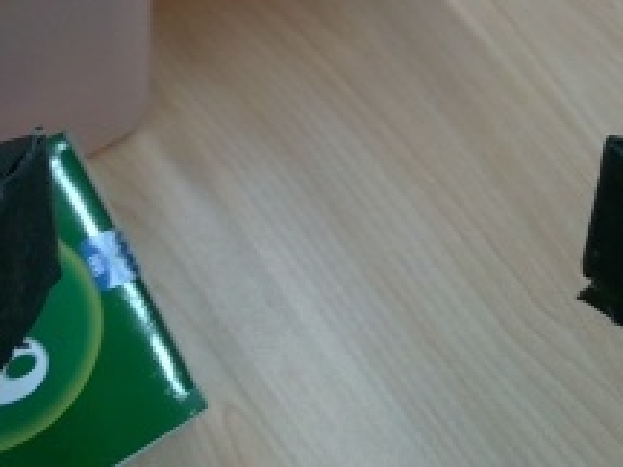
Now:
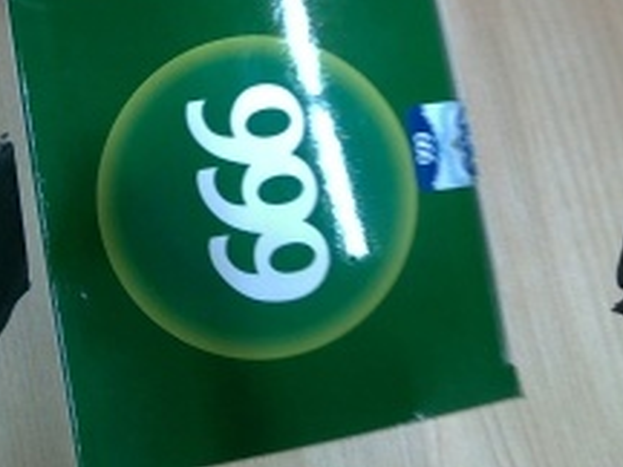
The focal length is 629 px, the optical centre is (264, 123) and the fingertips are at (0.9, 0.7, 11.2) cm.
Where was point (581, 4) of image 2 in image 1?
[263, 141]
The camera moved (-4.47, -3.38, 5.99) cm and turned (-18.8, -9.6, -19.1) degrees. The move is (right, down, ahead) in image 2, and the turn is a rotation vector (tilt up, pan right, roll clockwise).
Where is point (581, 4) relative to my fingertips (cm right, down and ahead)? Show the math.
In image 1: (263, 141)
Lens distortion: small
Corrected for the turn = (263, 141) rotated by (18.8, 9.6, 19.1) degrees = (400, -52)
Shift in x = 400 - 581 = -181 px
Pixels from centre = 400 - 264 = 136 px
Depth = (focal length × move right - pixels from centre × move ahead) / shift = (629 × (-4.47) - 136 × 5.99) / (-181) = (-2811.63 - 814.64) / (-181) = -3626.27 / (-181) = 20.0 cm
Right of the camera = (x - centre x) × depth / focal length = (581 - 264) × 20.0 / 629 = 10.1 cm
Down from the camera = (y - centre y) × depth / focal length = (4 - 123) × 20.0 / 629 = -3.8 cm
Offset = (right, down, depth) - fingertips = (10.1, -3.8, 20.0) - (0.9, 0.7, 11.2) = (9.2, -4.5, 8.8) cm
Between the fingers? no
